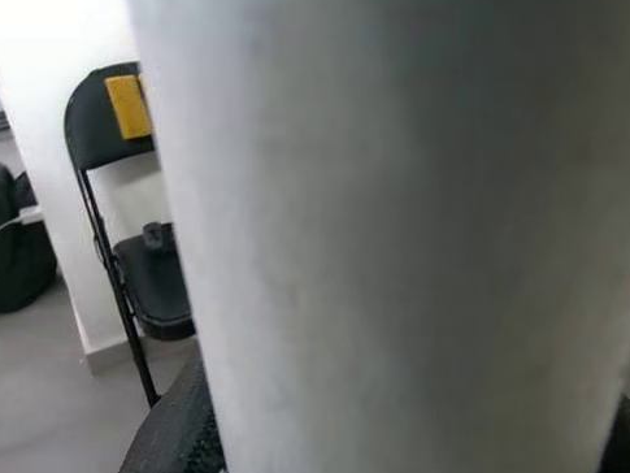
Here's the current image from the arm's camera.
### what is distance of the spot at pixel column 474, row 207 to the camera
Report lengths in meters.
0.046 m

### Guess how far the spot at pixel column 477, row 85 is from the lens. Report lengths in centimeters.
4.2 cm

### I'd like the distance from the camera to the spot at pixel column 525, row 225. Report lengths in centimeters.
4.6 cm

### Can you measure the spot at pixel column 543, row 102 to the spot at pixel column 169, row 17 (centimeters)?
3.3 cm

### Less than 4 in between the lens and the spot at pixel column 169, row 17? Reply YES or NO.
YES

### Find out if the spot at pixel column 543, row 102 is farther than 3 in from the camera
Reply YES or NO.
NO

